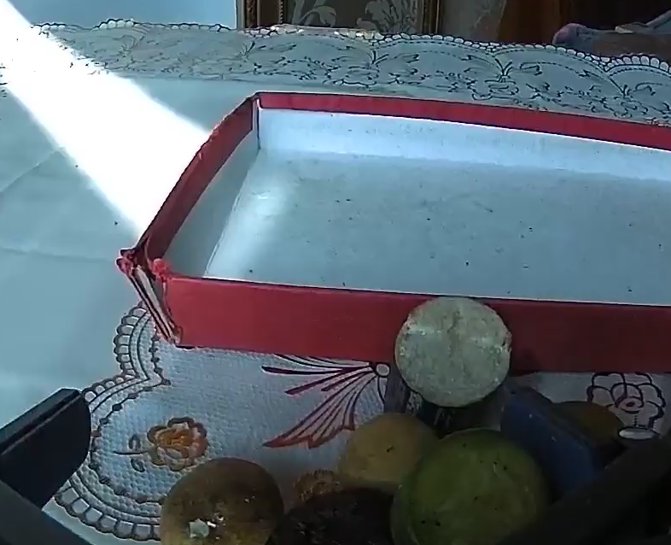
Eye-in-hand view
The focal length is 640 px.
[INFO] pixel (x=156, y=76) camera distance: 48.8 centimeters.
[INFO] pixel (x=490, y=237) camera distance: 29.0 centimeters.
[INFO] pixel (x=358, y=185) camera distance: 32.9 centimeters.
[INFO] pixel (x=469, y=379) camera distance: 17.1 centimeters.
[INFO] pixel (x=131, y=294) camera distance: 23.9 centimeters.
